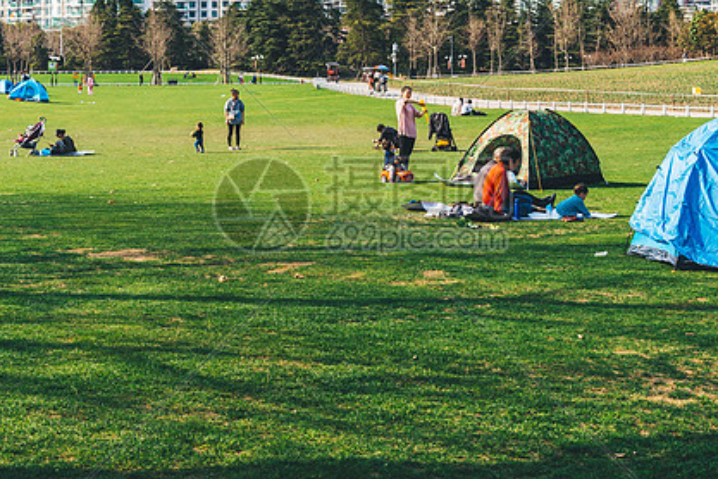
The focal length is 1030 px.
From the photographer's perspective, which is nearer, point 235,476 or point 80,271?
point 235,476

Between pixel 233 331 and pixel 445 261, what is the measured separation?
423cm

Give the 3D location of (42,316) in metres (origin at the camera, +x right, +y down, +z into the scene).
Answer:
(-2.91, 0.70, 9.47)

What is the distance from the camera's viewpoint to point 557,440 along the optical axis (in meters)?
6.48

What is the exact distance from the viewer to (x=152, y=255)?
12599 millimetres

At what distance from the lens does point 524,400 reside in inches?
285

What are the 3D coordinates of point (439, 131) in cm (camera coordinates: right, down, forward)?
(235, -313, 2978)

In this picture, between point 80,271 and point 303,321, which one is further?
point 80,271

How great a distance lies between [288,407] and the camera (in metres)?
7.07

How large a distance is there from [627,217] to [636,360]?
27.7 feet

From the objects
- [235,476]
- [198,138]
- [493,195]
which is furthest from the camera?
[198,138]

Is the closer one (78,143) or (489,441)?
(489,441)

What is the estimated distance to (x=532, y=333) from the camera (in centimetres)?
909

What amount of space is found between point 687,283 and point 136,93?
2634 inches

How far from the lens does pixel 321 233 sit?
1474 centimetres

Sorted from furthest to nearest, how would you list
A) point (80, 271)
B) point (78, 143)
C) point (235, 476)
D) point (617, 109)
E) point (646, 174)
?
1. point (617, 109)
2. point (78, 143)
3. point (646, 174)
4. point (80, 271)
5. point (235, 476)

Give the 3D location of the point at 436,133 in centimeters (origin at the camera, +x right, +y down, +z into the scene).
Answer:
(224, -307, 2963)

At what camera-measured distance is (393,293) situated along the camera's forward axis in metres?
10.7

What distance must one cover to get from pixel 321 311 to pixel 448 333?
1419mm

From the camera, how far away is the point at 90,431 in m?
6.57

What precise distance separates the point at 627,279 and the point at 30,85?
61234 mm

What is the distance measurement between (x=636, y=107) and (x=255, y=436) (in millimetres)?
45108

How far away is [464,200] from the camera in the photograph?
1825cm
